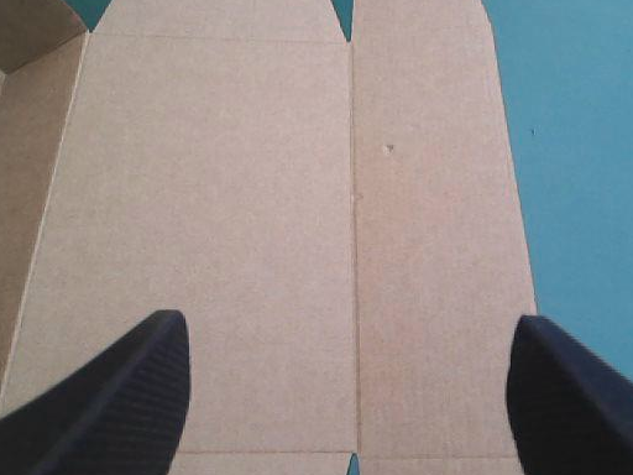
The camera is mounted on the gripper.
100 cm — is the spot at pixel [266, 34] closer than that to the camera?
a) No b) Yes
b)
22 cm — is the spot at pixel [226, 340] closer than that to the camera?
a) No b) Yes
a)
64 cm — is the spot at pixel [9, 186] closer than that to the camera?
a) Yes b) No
a)
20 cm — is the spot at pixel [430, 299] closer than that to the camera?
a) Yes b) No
b)
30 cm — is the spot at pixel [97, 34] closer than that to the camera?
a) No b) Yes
a)
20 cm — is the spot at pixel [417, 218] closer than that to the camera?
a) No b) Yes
a)
